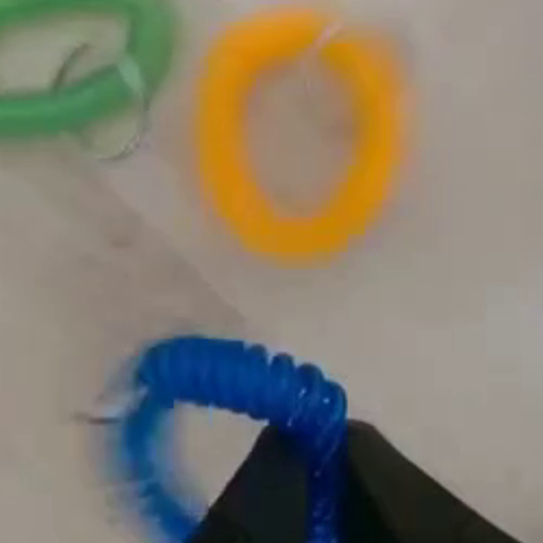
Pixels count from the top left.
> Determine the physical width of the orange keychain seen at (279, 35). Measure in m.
Looks like 0.046 meters.
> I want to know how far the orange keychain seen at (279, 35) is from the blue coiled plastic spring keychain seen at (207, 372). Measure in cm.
That's roughly 8.6 centimeters.
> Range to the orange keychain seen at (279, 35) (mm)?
Looks like 153 millimeters.
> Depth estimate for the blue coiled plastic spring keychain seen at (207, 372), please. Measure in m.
0.105 meters or so.
